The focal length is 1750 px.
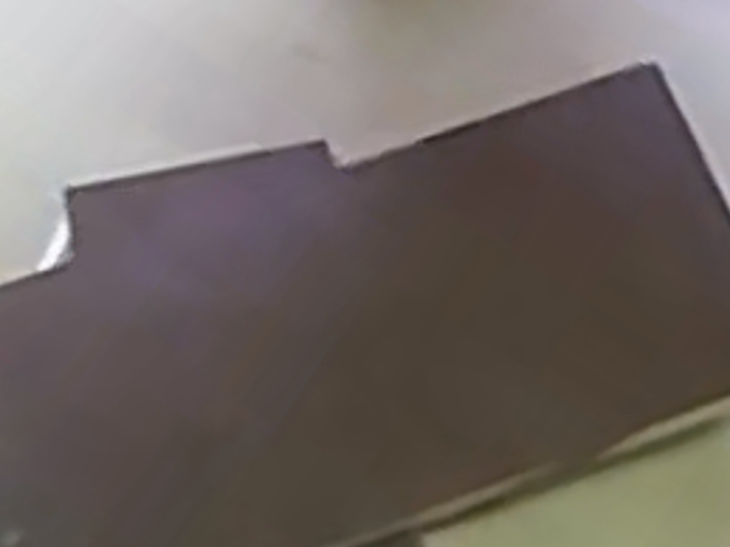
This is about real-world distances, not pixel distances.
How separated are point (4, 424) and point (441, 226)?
0.18 m

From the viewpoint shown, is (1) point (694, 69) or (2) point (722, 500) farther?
(1) point (694, 69)

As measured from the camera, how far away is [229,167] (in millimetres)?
692

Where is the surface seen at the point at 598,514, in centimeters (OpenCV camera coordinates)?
(9.0, 9.3, 66.7)

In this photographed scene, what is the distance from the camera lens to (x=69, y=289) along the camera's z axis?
2.186ft

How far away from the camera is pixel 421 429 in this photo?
2.109ft

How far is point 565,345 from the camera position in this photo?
25.47 inches

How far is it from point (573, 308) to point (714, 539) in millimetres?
105

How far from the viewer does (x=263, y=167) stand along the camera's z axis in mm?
691

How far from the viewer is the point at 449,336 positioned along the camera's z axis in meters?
0.66

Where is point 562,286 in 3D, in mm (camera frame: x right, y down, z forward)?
(74, 5, 654)

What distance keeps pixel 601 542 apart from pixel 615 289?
9.8 centimetres

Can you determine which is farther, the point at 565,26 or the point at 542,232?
the point at 565,26

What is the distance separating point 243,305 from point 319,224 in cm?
4.4

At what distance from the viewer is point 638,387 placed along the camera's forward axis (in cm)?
63.7

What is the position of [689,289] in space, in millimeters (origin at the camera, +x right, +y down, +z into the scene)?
(120, 6, 645)

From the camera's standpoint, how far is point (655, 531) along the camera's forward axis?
663mm

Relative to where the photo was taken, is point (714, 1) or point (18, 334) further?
point (714, 1)

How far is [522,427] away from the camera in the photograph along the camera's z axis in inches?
25.09

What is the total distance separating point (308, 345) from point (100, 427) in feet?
0.27

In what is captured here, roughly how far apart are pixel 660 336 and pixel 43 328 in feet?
0.76
